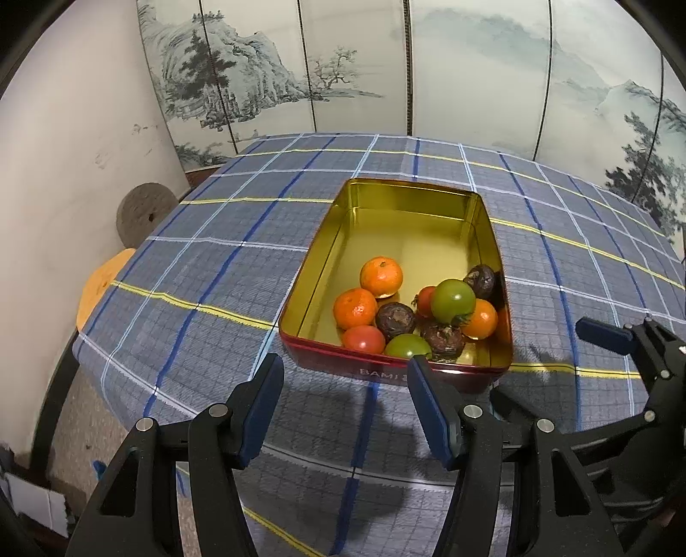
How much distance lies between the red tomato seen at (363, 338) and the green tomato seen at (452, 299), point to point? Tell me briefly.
Around 7.4 cm, point to point.
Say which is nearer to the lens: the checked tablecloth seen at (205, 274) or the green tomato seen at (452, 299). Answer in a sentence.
The green tomato is the nearer one.
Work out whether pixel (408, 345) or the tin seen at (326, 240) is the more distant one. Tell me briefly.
The tin seen at (326, 240), by depth.
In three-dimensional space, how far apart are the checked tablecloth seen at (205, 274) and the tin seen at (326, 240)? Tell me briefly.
Straight line: 16.3 cm.
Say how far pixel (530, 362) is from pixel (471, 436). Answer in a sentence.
The distance is about 18.9 cm.
